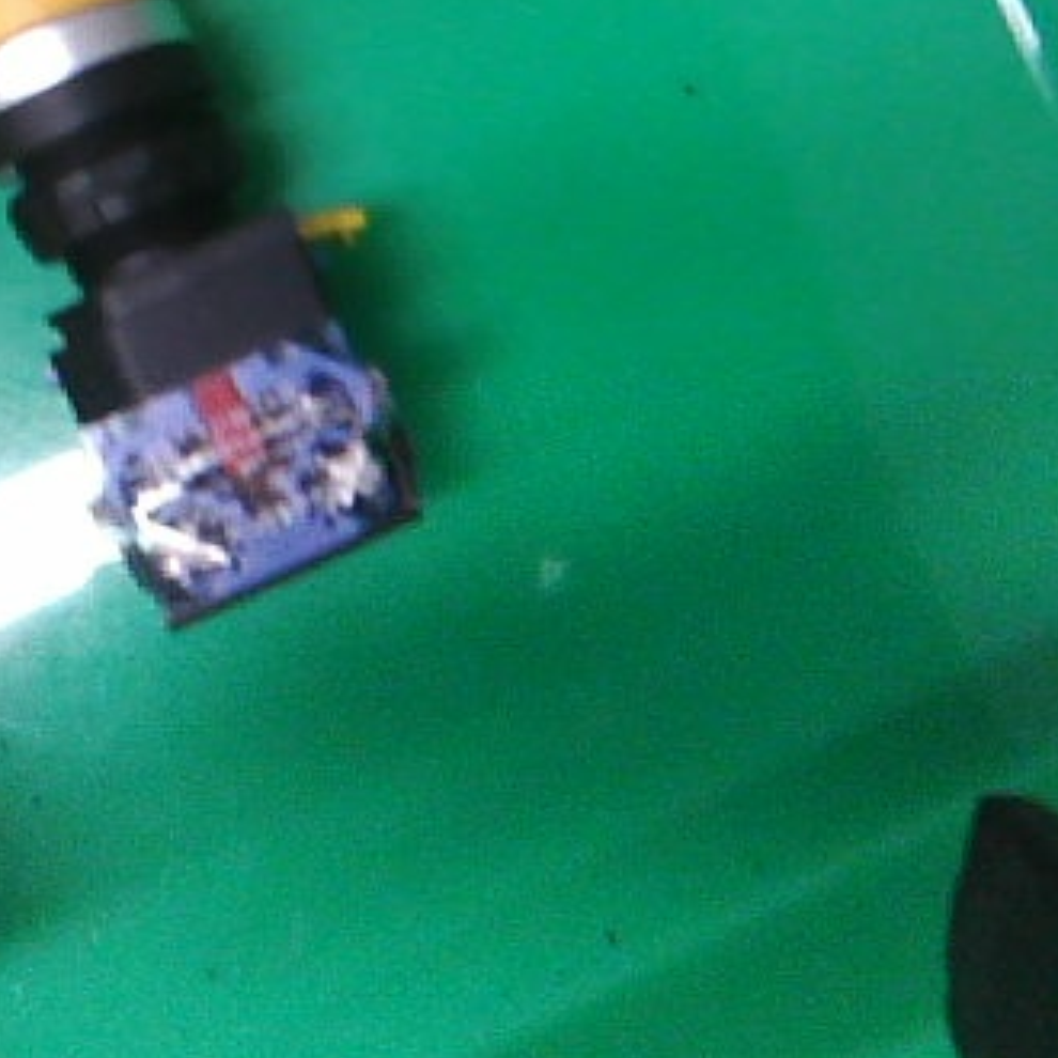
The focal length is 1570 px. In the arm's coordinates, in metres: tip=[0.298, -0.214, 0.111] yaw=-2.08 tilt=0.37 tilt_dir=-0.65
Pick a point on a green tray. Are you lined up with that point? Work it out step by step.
Green tray: pixel (908, 299)
Where the gripper would land: (425, 737)
Gap right in the picture ≈ 0.069 m
Gap up in the picture ≈ 0.059 m
Picture right, in the arm's axes = (cos(yaw), sin(yaw)) = (cos(-2.08), sin(-2.08)) = (-0.487, -0.873)
Picture up, in the arm's axes = (-sin(yaw), cos(yaw)) = (0.873, -0.487)
Move = gap right × picture right + gap up × picture up = 0.069 × (-0.487, -0.873) + 0.059 × (0.873, -0.487) = (0.018, -0.089) m
Goal = tip + move = (0.298, -0.214) + (0.018, -0.089) = (0.316, -0.303) m
Distance to move = √(0.018² + (-0.089)²) = 0.091 m
Lined up (within 0.02 m)? 0.091 ≥ 0.02, so no
